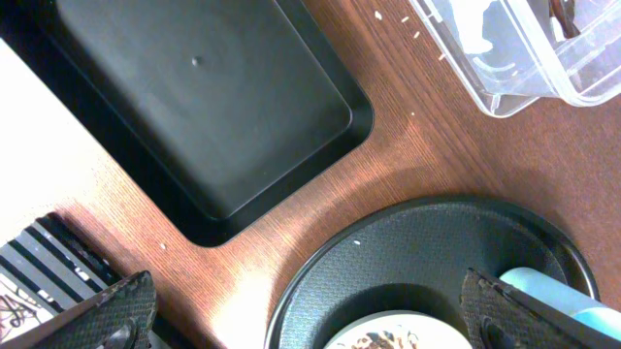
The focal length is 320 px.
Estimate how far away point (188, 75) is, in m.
0.275
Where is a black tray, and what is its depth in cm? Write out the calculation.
Position in the image: (391, 266)
Edges: (293, 279), (581, 257)
Size in pixels = sqrt((581 - 293)^2 + (279 - 257)^2) = 289 px
True size ≈ 30.4 cm
Depth = focal length * true size / size in pixels = 320 * 30.4 / 289 = 33.7 cm
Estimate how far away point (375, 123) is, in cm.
29.7
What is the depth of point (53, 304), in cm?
29.3
